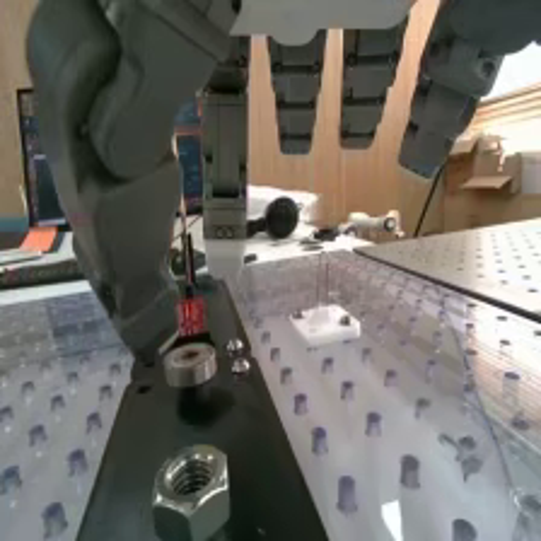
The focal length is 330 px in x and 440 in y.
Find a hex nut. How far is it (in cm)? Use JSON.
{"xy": [189, 496], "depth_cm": 7.9}
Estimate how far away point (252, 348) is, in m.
0.213
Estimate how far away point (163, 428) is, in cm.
13.6
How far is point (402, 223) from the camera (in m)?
2.957
